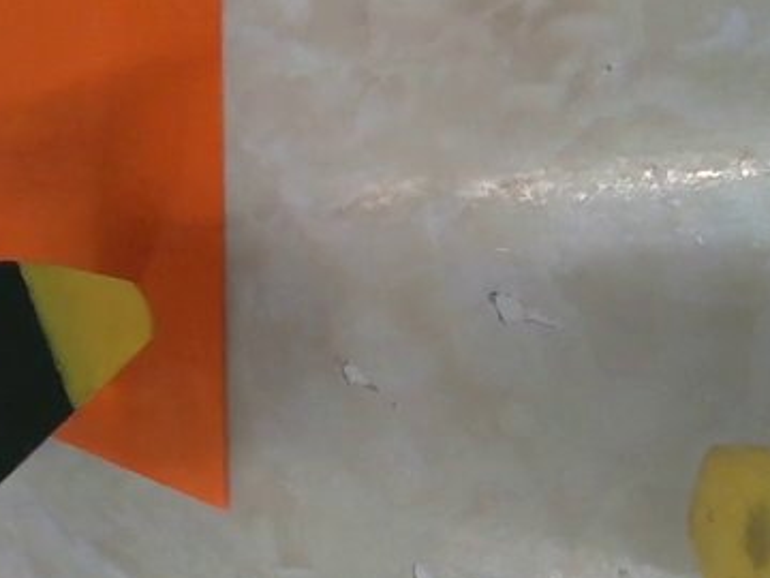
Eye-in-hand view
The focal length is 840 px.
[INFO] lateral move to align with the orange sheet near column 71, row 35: left 0.074 meters
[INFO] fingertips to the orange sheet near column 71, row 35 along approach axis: 0.232 meters
